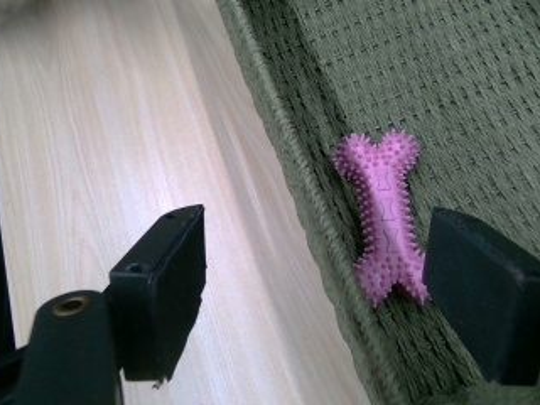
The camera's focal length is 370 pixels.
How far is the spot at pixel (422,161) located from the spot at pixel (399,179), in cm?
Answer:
4.2 cm
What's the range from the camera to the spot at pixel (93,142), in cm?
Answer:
32.5 cm
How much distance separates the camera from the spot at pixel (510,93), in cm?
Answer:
27.4 cm
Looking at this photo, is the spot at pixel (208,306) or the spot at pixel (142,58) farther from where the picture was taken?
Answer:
The spot at pixel (142,58)
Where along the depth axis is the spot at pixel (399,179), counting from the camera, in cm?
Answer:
24.3 cm
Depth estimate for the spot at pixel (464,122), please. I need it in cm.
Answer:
27.3 cm
